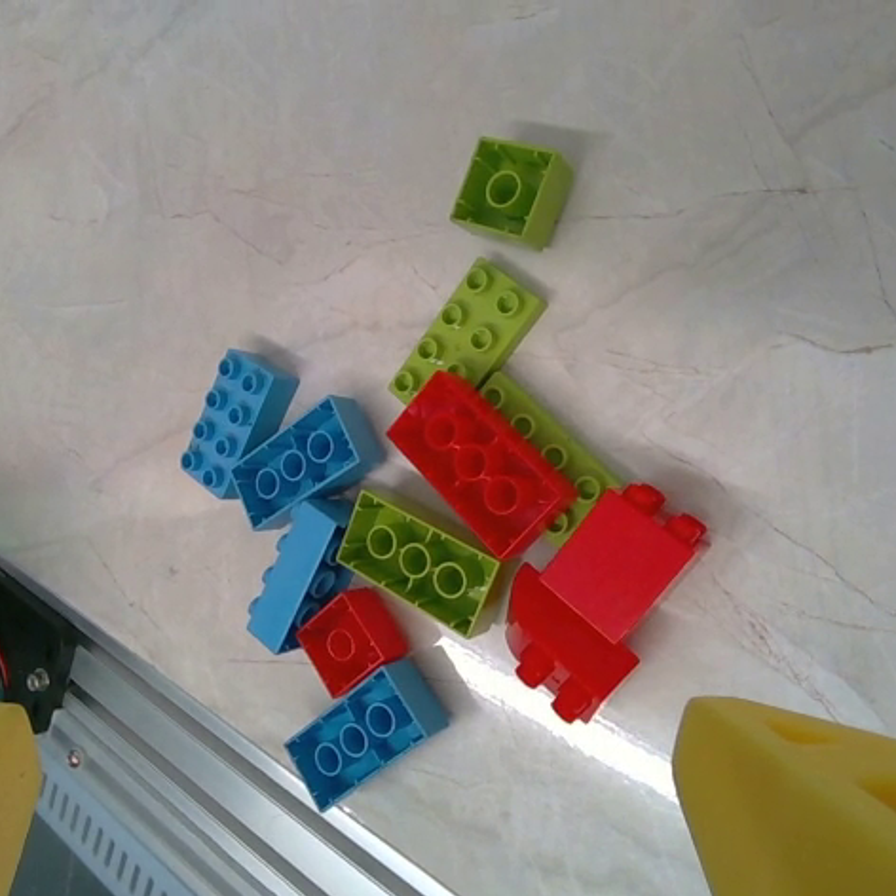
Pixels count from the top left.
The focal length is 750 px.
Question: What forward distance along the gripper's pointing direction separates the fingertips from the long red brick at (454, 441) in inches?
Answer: 6.7 in

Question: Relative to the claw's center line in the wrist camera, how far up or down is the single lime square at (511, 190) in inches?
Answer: up by 1.6 in

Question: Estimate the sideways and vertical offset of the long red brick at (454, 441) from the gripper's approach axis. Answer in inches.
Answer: right by 1.5 in, down by 1.5 in

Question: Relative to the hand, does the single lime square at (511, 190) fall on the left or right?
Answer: right

